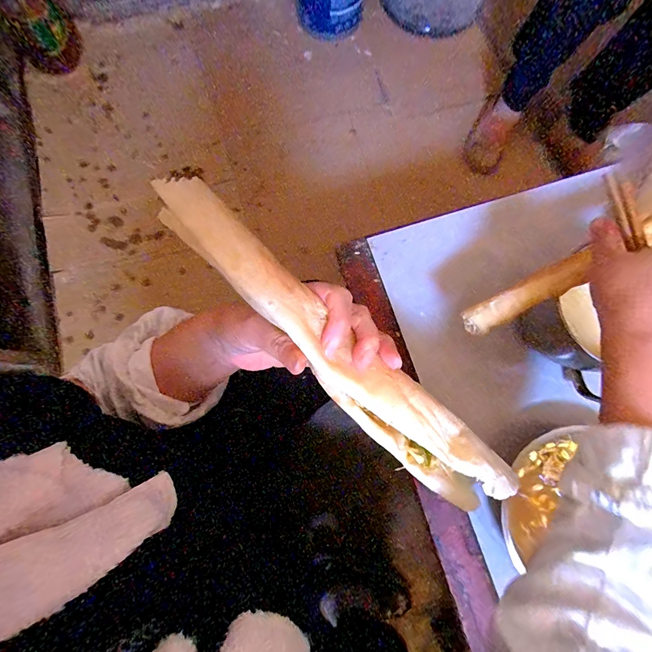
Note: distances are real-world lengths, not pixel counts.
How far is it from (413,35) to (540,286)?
1.47 m

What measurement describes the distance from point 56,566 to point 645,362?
13.78 inches

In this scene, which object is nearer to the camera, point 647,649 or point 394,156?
point 647,649

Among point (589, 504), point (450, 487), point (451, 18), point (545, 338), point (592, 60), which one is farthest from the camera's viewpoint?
point (451, 18)

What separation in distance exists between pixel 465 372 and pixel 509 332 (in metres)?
0.07

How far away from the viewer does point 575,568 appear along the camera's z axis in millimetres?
184

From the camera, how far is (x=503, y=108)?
1074 mm

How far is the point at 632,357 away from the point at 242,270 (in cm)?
25.2

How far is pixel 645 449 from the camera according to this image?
0.19 meters

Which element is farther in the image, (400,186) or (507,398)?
(400,186)

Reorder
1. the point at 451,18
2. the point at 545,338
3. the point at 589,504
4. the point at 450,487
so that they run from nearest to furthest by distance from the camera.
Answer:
the point at 589,504
the point at 450,487
the point at 545,338
the point at 451,18

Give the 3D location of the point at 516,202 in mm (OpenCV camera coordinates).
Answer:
(272, -176, 477)

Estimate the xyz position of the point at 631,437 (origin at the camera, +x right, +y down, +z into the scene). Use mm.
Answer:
(176, 64, 193)

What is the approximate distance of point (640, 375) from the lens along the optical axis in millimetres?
212

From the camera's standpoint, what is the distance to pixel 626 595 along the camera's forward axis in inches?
6.62

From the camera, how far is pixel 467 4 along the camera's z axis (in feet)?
4.16

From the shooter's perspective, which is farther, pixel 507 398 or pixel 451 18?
pixel 451 18

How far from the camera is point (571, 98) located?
1.02 metres

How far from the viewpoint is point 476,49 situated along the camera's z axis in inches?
49.36

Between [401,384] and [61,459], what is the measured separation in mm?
219

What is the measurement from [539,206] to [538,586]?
18.25 inches

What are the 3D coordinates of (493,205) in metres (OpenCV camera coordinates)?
(0.237, -0.171, 0.472)

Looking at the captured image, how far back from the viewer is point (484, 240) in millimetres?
457
